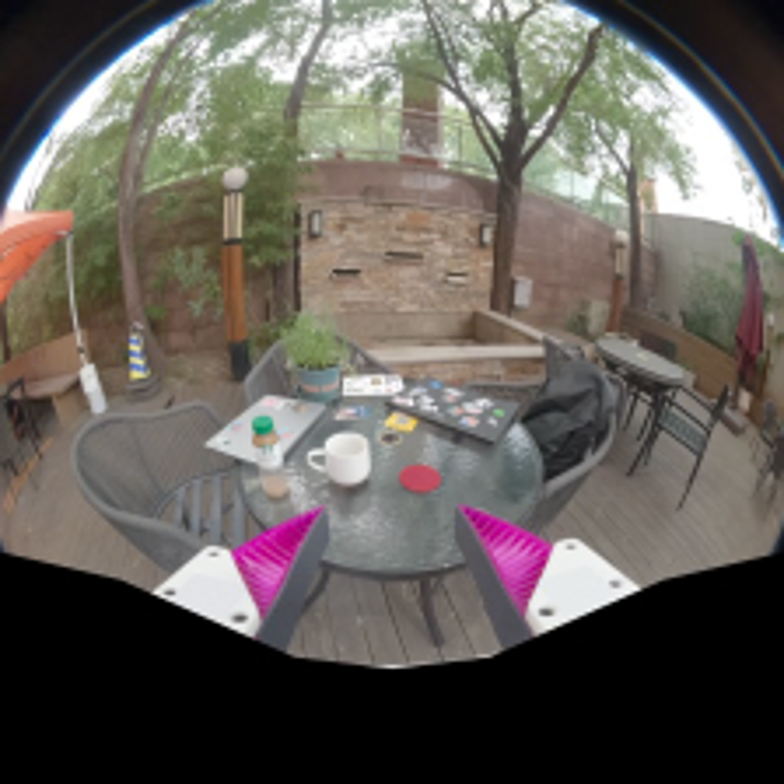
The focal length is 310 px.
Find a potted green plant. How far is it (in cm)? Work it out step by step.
Pixel: (313, 348)
Edge pixels: (288, 357), (344, 357)
Size in the image = 344 - 288 = 56 px
True size ~ 17.3 cm
Depth = focal length * true size / size in the image = 310 * 17.3 / 56 = 95.8 cm
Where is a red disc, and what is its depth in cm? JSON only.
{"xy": [414, 477], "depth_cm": 63.0}
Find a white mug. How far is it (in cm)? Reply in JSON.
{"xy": [348, 456], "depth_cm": 56.5}
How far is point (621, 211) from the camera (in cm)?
384.1
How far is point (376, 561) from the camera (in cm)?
44.0
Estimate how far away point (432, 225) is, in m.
3.479
